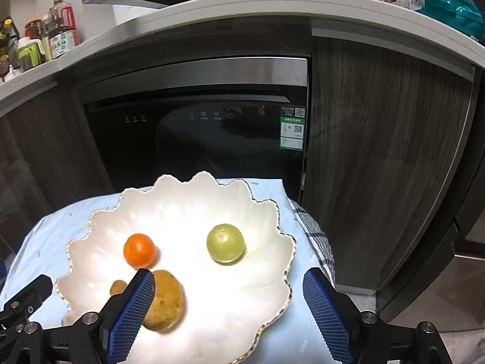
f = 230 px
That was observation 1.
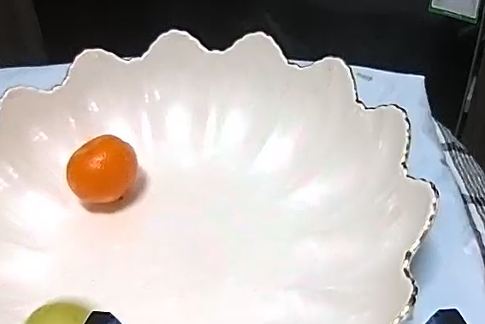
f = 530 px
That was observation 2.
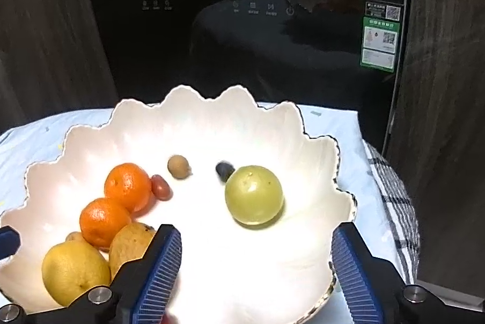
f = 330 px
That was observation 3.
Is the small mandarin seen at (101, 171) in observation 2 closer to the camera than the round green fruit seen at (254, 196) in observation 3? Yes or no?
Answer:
no
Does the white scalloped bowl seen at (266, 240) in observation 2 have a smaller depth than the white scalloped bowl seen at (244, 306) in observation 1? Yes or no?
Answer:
no
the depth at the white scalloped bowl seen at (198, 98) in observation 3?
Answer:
33.6 cm
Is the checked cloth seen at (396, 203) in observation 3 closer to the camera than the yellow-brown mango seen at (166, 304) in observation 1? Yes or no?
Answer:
no
